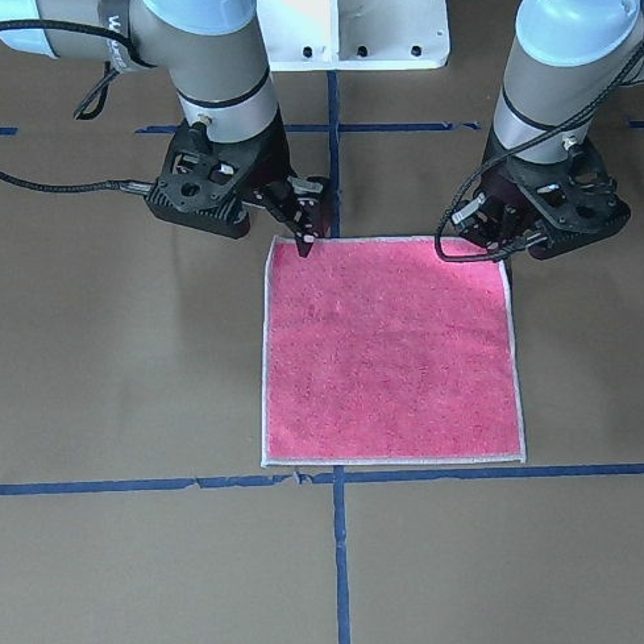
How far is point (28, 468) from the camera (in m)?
0.824
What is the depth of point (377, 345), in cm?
89.6
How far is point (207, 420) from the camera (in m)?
0.851
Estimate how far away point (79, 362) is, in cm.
87.3
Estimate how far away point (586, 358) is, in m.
0.893
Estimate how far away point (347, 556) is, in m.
0.807
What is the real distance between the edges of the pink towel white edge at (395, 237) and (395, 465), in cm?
24.0
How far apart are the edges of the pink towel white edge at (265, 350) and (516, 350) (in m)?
0.246
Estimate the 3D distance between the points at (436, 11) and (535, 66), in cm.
47.2
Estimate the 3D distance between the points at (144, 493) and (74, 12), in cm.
40.5
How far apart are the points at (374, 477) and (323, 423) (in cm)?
7.2
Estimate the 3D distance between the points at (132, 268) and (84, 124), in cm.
18.1
